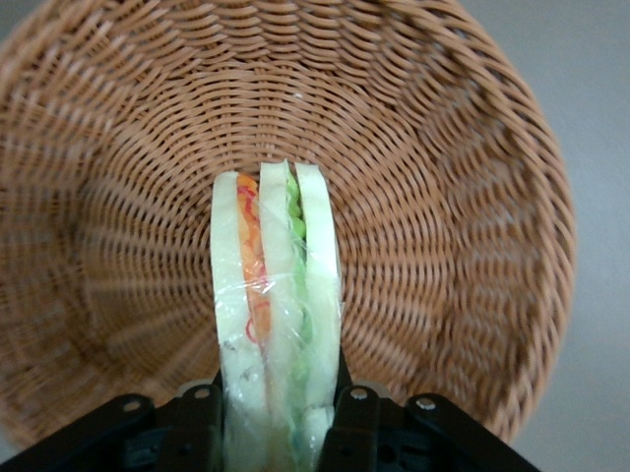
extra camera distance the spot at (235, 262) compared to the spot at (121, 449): 1.2 in
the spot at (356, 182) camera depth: 8.2 in
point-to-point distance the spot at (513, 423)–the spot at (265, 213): 6.0 in
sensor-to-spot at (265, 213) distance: 5.5 in
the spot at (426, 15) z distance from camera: 6.1 in
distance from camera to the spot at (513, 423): 7.0 in
